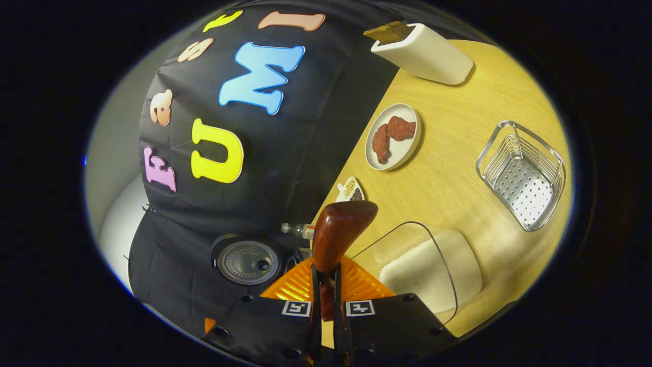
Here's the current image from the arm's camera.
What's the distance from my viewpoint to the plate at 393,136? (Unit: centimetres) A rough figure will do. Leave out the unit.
39

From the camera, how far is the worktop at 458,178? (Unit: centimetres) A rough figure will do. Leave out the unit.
21

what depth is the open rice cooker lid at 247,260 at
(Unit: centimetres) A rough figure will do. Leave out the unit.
40

